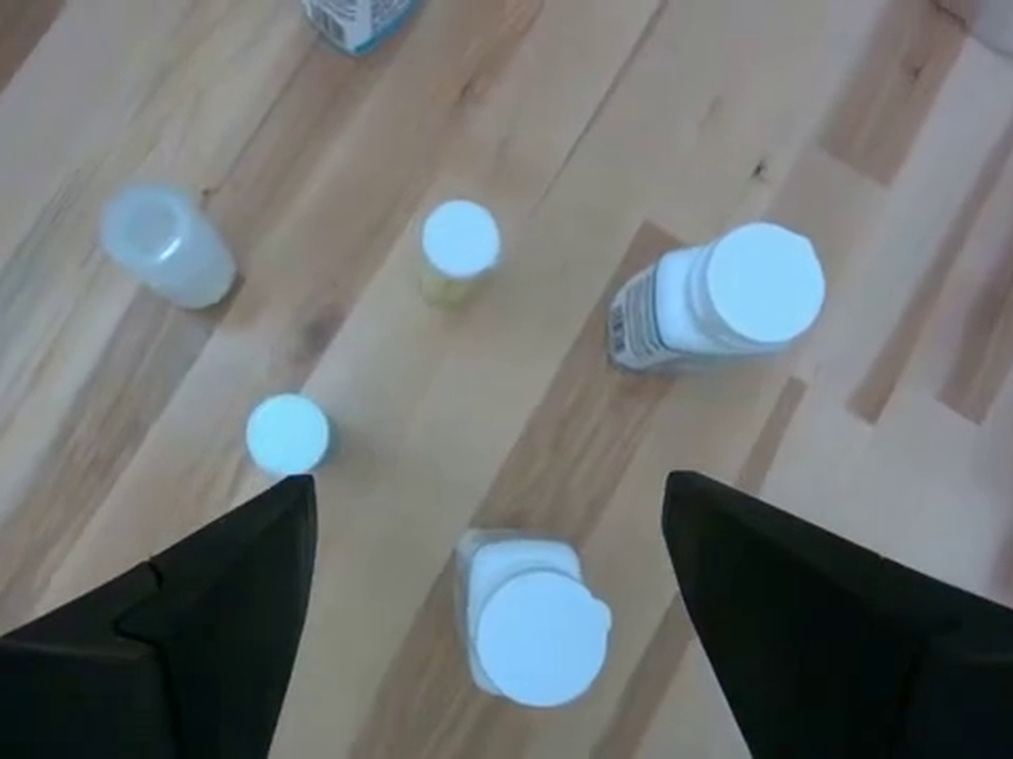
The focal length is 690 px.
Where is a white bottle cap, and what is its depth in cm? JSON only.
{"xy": [541, 631], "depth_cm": 19.7}
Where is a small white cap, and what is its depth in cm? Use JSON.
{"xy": [288, 422], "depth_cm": 22.0}
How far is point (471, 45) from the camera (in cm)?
30.4
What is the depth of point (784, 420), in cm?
29.7
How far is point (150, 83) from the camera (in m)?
0.292
